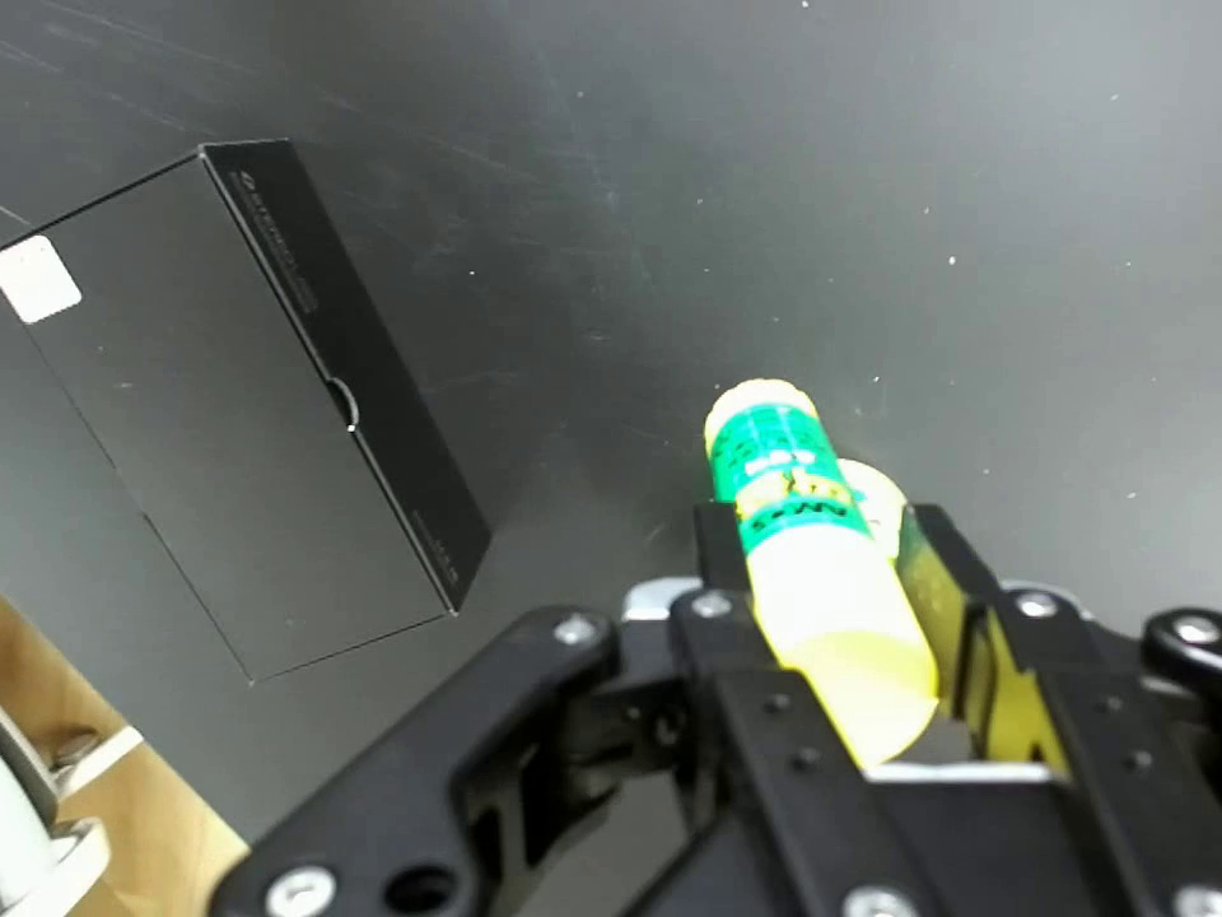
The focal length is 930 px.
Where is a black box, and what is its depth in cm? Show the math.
Pixel: (185, 291)
Edges: (129, 186), (364, 642)
Apparent span = √((364 - 129)² + (642 - 186)²) = 513 px
Real span ≈ 19.5 cm
Distance = focal length · real span / apparent span = 930 · 19.5 / 513 = 35.4 cm
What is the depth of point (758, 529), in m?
0.170
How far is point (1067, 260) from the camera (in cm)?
40.2
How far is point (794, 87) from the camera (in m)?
0.382
